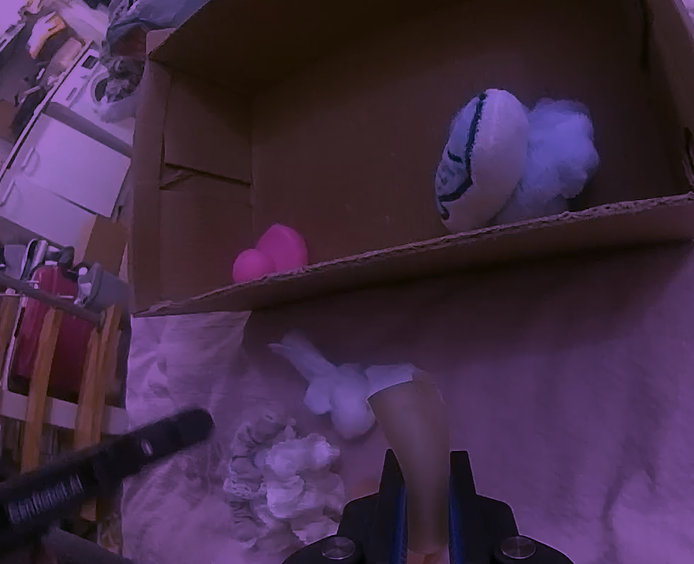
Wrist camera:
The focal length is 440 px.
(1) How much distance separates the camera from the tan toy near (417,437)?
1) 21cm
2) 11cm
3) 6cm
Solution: 2) 11cm
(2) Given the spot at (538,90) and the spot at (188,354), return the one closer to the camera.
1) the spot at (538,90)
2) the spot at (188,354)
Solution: 1) the spot at (538,90)
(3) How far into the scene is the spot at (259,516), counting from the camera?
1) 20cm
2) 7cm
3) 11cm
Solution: 1) 20cm
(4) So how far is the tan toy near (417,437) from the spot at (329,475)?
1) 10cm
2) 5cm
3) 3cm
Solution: 1) 10cm
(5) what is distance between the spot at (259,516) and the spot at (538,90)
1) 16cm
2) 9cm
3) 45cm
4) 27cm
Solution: 4) 27cm
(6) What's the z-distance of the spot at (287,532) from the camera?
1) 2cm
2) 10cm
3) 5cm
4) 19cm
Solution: 4) 19cm
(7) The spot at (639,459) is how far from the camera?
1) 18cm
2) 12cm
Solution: 2) 12cm
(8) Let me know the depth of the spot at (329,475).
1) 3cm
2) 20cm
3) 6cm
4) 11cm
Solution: 2) 20cm
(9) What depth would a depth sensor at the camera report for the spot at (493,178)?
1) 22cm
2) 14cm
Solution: 2) 14cm
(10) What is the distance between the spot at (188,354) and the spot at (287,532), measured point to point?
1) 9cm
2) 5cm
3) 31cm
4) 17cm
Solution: 4) 17cm
